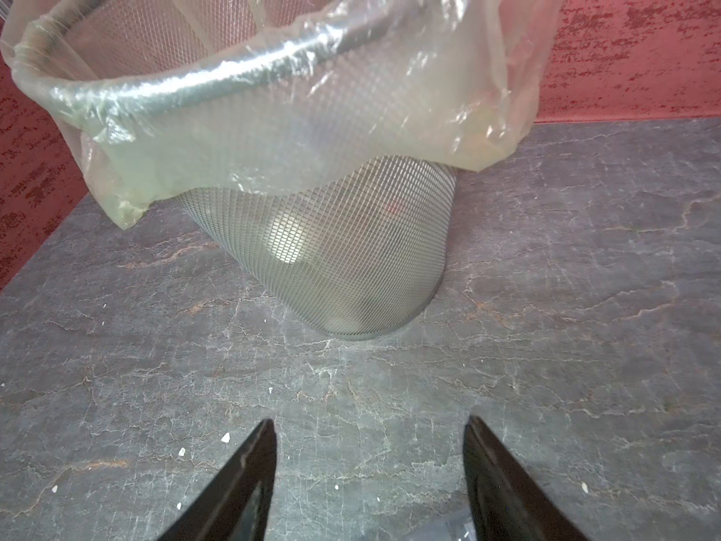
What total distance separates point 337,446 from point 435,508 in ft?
0.318

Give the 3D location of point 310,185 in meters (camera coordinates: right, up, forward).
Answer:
(-0.021, 0.034, 0.128)

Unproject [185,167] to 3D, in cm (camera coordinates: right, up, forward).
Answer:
(-7.0, 3.9, 12.2)

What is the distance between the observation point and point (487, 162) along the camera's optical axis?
153mm

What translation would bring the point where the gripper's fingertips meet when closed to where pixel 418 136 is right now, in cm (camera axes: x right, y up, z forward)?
(2.4, 10.1, 3.0)

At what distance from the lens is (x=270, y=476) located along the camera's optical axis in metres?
0.094

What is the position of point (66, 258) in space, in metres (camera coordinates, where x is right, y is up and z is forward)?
(-0.498, 0.020, 0.524)

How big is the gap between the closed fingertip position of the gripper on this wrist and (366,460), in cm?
21.9

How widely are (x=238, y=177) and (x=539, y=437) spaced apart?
0.300m

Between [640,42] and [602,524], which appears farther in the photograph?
[640,42]

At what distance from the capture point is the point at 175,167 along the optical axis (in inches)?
4.79

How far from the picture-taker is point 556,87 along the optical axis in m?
0.428

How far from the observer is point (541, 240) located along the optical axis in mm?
353

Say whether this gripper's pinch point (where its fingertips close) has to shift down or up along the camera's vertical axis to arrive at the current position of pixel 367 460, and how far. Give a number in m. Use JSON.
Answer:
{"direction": "down", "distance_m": 0.114}

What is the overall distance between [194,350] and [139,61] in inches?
11.25

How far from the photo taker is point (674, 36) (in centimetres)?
35.2

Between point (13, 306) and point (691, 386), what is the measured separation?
0.864 m

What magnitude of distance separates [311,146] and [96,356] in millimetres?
464

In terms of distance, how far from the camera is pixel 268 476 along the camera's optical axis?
9.2 cm

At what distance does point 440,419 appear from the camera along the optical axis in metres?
0.286

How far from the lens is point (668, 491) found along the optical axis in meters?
0.229

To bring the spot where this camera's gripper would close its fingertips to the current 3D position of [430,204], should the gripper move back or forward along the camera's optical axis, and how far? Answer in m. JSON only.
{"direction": "forward", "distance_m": 0.114}

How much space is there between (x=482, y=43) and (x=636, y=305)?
0.317 meters

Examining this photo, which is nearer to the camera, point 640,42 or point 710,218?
point 710,218

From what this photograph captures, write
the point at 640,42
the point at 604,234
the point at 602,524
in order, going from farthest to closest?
the point at 640,42
the point at 604,234
the point at 602,524

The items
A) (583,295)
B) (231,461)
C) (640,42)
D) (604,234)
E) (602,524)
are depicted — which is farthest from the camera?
(640,42)

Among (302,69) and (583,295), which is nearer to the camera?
(302,69)
